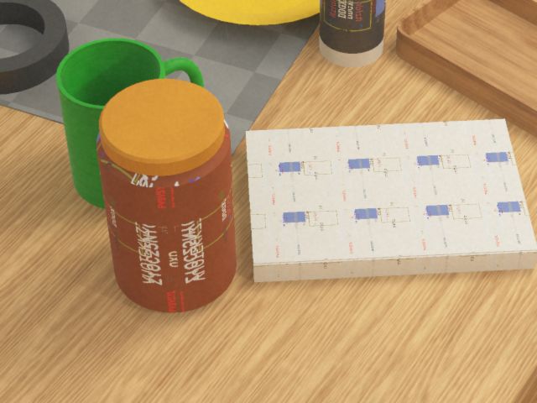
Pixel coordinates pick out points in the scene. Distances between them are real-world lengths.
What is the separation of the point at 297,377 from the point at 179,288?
10.2 cm

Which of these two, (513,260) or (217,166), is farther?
(513,260)

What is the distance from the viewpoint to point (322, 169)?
3.443 feet

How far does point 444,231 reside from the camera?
1003mm

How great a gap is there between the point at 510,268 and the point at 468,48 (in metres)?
0.249

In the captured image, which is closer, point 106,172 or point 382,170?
point 106,172

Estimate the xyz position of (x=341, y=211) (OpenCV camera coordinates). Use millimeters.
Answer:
(54, 7, 1018)

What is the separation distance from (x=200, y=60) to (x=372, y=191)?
0.223 metres

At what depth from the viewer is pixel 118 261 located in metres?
0.960

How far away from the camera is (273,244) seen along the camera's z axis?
0.996 meters

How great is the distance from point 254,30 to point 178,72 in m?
0.084

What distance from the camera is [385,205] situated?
40.23 inches

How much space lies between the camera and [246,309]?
0.979 meters

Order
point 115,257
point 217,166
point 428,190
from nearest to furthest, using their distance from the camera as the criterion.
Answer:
point 217,166, point 115,257, point 428,190

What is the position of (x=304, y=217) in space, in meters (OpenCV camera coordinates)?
(0.026, 0.011, 1.015)

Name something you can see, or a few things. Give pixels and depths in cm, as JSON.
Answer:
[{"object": "jar", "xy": [168, 194], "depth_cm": 88.5}]

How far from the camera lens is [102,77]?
104.8 centimetres

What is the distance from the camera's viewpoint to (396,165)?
41.37 inches
